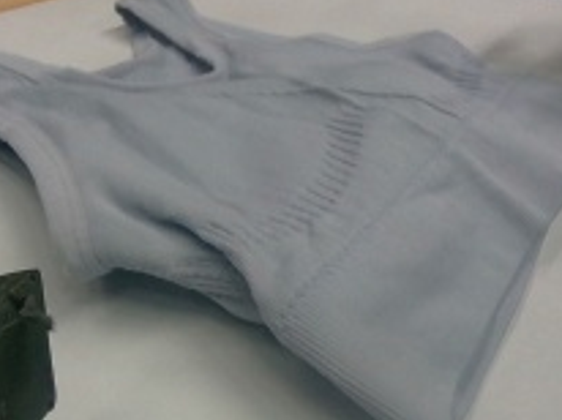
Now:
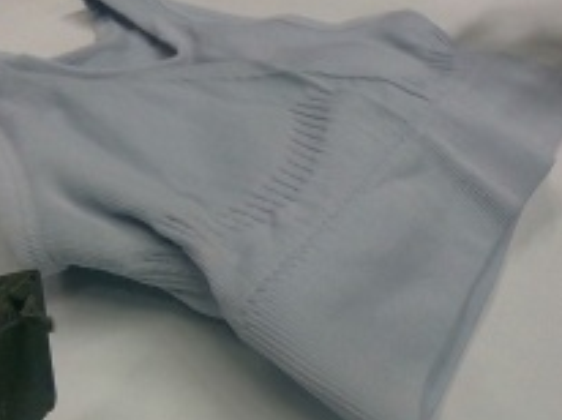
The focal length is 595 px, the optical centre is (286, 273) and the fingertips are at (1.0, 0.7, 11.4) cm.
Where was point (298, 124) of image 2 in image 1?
[333, 138]
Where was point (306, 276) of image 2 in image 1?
[343, 284]
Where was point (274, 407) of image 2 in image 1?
[307, 410]
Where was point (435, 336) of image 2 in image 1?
[464, 345]
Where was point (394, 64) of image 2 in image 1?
[423, 82]
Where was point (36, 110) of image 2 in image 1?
[83, 121]
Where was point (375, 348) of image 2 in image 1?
[408, 354]
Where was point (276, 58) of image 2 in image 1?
[310, 75]
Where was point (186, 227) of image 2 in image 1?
[228, 234]
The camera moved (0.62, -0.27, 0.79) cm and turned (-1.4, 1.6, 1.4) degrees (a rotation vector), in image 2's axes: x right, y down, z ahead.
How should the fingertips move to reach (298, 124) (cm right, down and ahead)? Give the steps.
Match in image 1: (333, 138)
Lens distortion: small
With the camera's turn undone = (333, 138) rotated by (1.4, -1.6, -1.4) degrees = (313, 122)
Shift in x = 313 - 298 = 15 px
Pixels from centre = 313 - 286 = 27 px
Depth = (focal length * move right - pixels from centre * move ahead) / shift = (595 * 0.62 - 27 * 0.79) / 15 = (368.9 - 21.33) / 15 = 347.57 / 15 = 23.2 cm
Right of the camera = (x - centre x) * depth / focal length = (298 - 286) * 23.2 / 595 = 0.5 cm
Down from the camera = (y - centre y) * depth / focal length = (124 - 273) * 23.2 / 595 = -5.8 cm
From the fingertips = (right, down, depth) - fingertips = (0.5, -5.8, 23.2) - (1.0, 0.7, 11.4) = (-0.5, -6.5, 11.8) cm
Is that point where the fingertips would close? no
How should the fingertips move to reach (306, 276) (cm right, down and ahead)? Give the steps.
Match in image 1: (343, 284)
Lens distortion: small
With the camera's turn undone = (343, 284) rotated by (1.4, -1.6, -1.4) degrees = (326, 268)
Shift in x = 326 - 306 = 20 px
Pixels from centre = 326 - 286 = 40 px
Depth = (focal length * move right - pixels from centre * move ahead) / shift = (595 * 0.62 - 40 * 0.79) / 20 = (368.9 - 31.6) / 20 = 337.3 / 20 = 16.9 cm
Right of the camera = (x - centre x) * depth / focal length = (306 - 286) * 16.9 / 595 = 0.6 cm
Down from the camera = (y - centre y) * depth / focal length = (276 - 273) * 16.9 / 595 = 0.1 cm
From the fingertips = (right, down, depth) - fingertips = (0.6, 0.1, 16.9) - (1.0, 0.7, 11.4) = (-0.4, -0.6, 5.5) cm
Is that point where the fingertips would close? no
